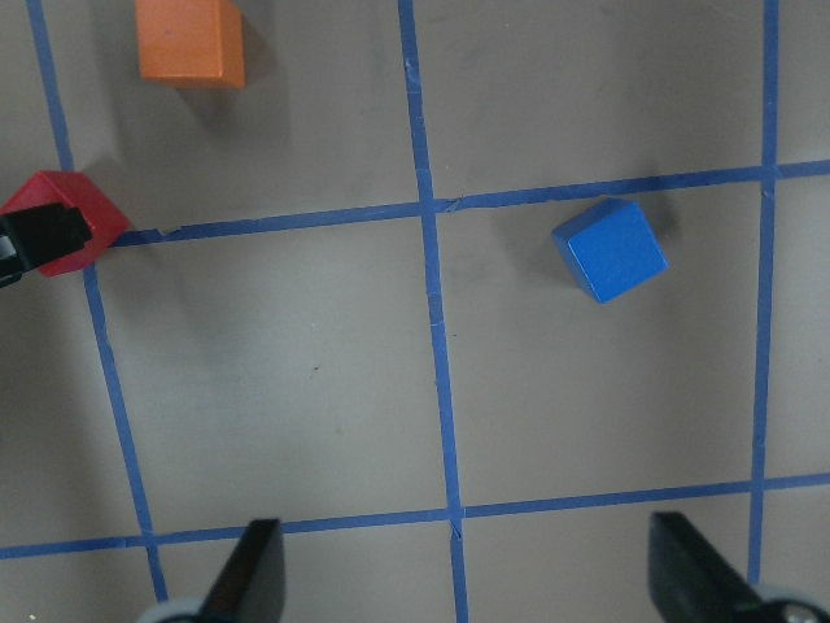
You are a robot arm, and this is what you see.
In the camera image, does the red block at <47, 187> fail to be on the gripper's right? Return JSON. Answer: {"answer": "yes"}
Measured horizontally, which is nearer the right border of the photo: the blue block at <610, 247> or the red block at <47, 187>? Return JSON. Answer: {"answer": "the blue block"}
